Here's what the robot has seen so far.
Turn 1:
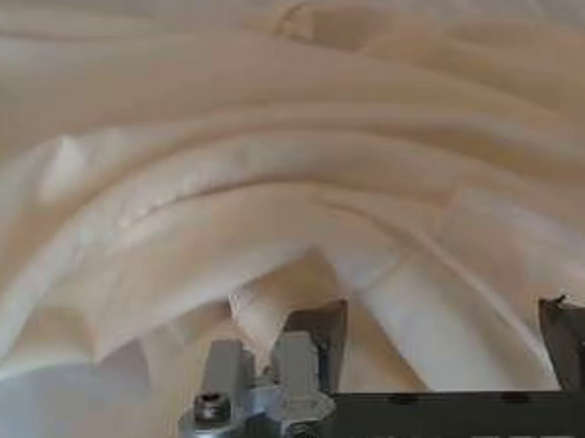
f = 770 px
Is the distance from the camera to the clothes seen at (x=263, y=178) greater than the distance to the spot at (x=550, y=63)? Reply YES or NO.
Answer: NO
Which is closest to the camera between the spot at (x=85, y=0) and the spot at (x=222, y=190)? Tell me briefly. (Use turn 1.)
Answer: Closer: the spot at (x=222, y=190)
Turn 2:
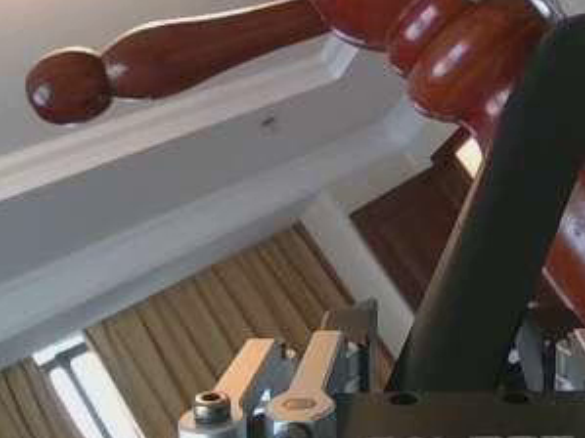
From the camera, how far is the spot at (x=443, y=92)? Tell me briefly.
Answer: 28.9 cm from the camera.
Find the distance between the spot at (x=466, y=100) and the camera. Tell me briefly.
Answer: Close to 28.5 cm.
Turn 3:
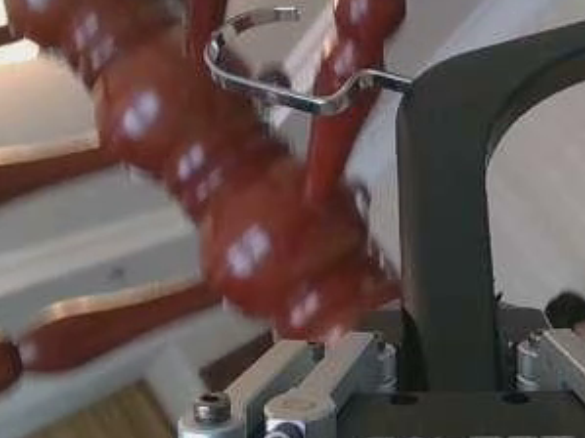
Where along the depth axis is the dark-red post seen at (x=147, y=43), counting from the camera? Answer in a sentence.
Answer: Its depth is about 37.9 cm.
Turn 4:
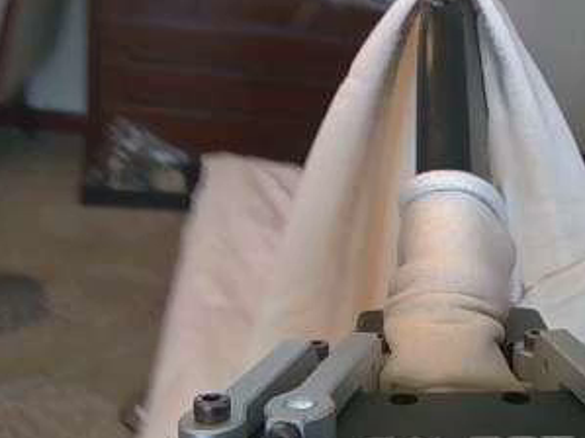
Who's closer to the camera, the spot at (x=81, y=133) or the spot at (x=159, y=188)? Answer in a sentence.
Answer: The spot at (x=159, y=188) is nearer the lens.
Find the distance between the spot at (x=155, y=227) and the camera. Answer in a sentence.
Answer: It's 282.5 cm away.
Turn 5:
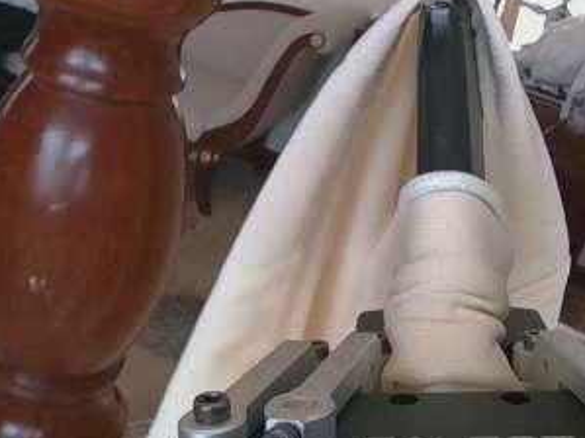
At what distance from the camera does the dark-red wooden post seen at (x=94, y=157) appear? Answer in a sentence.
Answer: The camera is 28.5 cm from the dark-red wooden post seen at (x=94, y=157).
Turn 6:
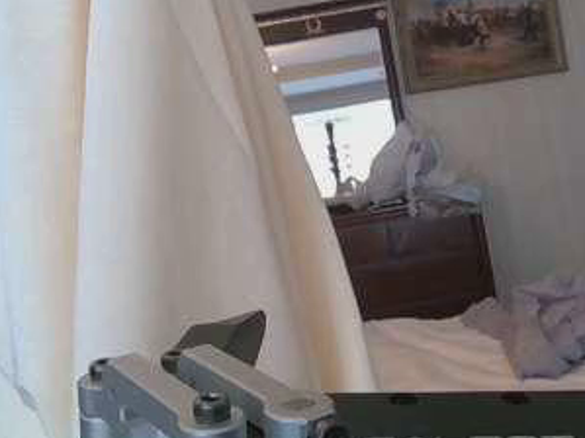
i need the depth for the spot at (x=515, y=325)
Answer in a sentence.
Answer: That's 127.0 cm.
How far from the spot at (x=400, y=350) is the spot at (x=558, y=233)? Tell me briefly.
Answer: Just about 233.1 cm.
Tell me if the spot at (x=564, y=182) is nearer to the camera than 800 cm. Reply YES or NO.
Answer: YES
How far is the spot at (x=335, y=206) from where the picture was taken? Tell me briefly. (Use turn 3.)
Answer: Estimated at 36.1 cm.
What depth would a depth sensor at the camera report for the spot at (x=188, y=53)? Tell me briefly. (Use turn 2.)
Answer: Close to 30.0 cm.
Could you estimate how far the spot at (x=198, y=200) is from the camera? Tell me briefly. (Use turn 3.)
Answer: Maybe 37.5 cm.
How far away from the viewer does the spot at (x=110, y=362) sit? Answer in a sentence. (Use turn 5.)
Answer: I'd estimate 32.9 cm.
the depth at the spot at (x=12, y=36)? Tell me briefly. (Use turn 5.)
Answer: Close to 311.5 cm.
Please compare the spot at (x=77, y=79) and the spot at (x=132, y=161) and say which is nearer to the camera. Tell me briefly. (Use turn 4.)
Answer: Should be the spot at (x=132, y=161).
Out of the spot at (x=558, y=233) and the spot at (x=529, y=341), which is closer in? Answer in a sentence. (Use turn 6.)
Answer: It looks like the spot at (x=529, y=341) is nearer.
